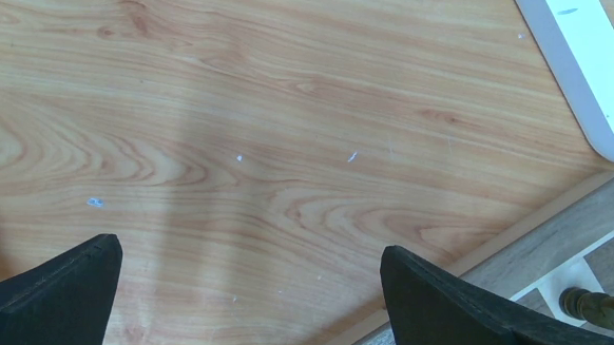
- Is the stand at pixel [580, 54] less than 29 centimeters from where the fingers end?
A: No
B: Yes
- B
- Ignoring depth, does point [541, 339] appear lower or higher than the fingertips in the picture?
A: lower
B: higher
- A
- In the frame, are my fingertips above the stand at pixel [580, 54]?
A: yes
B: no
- B
